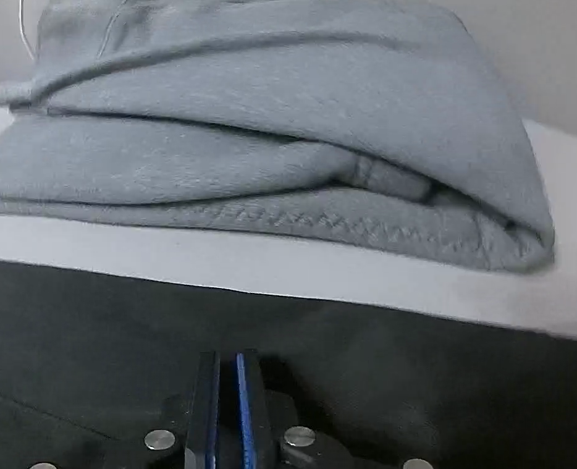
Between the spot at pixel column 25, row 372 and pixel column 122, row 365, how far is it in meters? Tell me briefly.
About 0.044 metres.
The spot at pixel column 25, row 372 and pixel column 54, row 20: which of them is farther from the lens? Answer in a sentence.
Pixel column 54, row 20 is farther.
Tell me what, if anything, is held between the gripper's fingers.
The gripper doesn't appear to be holding anything.
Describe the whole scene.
A bunched or folded piece of grey fabric with a stitched hem lies on a white surface. In front of it is a flat, dark area, with the dark fingers of a gripper showing at the bottom, one of them with a blue strip. A pale wall or backdrop is visible behind the fabric.
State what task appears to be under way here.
The robot seems to be handling laundry, perhaps folding or moving a garment.
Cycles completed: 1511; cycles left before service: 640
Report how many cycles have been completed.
1511 cycles have been completed.
